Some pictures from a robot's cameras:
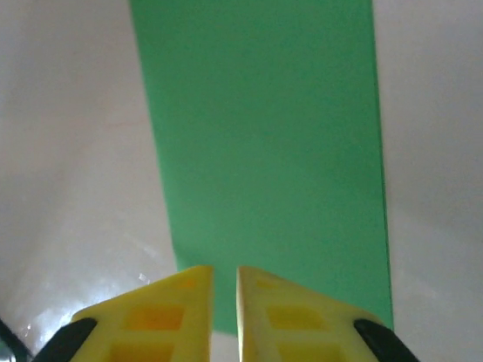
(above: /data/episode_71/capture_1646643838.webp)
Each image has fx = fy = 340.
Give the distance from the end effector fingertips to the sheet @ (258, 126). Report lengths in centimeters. 6.1 centimeters away.
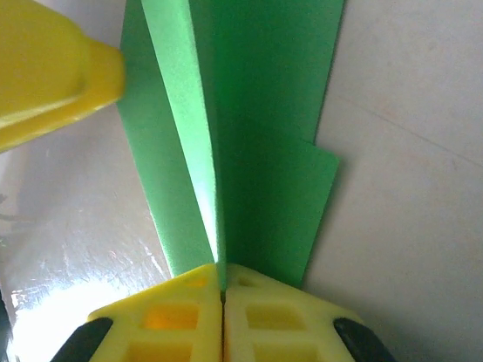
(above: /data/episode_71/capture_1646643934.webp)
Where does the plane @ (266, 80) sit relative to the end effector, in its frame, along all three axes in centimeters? 1.0 centimeters right, 5.1 centimeters up and 1.9 centimeters forward in the gripper frame.
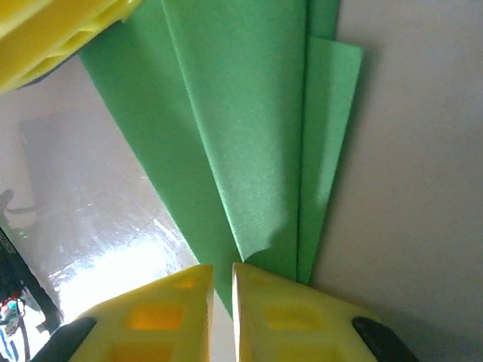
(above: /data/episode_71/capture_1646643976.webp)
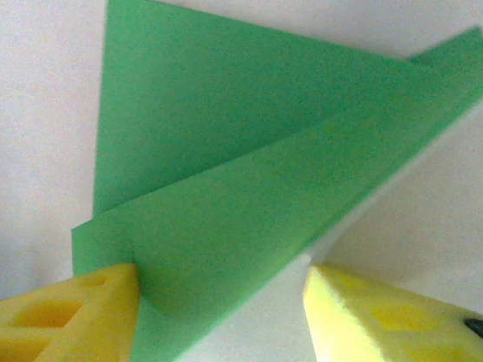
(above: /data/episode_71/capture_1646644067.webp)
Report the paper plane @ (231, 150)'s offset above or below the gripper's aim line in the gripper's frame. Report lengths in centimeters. Just 3.5 centimeters up.
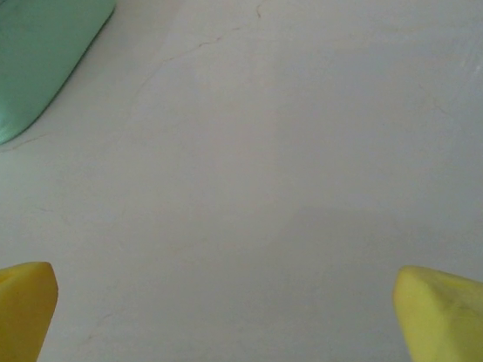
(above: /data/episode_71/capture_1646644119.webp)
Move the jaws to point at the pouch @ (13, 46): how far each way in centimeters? I'd say 14.3 centimeters left and 3.7 centimeters up.
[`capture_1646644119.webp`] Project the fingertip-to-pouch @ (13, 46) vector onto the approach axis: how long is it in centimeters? Roughly 16.9 centimeters ahead of the tips.
